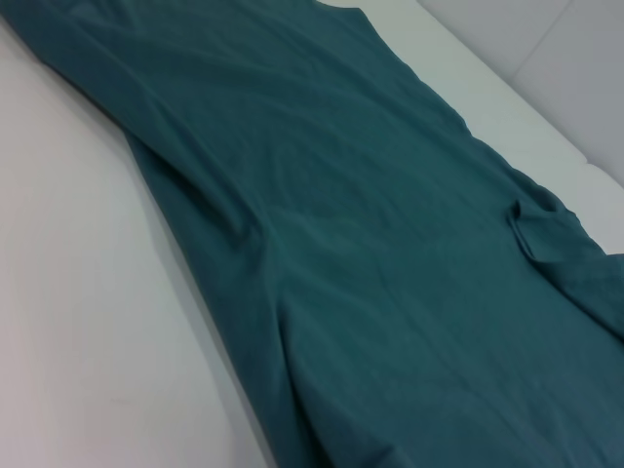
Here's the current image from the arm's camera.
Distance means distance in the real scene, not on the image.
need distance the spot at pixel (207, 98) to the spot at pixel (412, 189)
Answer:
18 centimeters
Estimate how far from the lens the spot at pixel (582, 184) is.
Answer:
78 centimeters
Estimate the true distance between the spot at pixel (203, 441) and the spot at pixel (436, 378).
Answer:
14 centimeters
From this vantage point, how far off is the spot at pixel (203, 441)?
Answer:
23 centimeters
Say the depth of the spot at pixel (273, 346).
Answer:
27 centimeters
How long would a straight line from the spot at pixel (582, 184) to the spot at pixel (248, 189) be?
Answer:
58 centimeters
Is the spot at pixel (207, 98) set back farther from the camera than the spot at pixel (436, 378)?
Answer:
Yes
